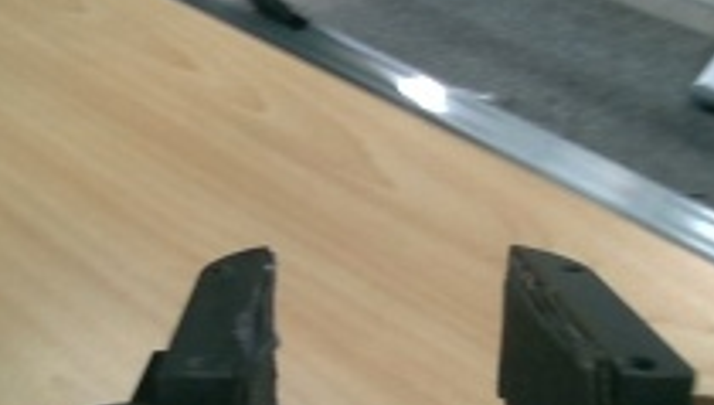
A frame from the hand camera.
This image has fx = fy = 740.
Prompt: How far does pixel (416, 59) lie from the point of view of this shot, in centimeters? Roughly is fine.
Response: 136 centimeters

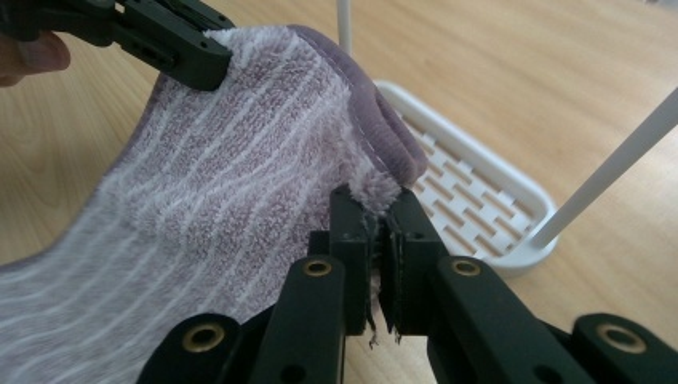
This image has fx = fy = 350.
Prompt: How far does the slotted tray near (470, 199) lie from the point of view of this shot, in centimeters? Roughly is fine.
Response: 21 centimeters

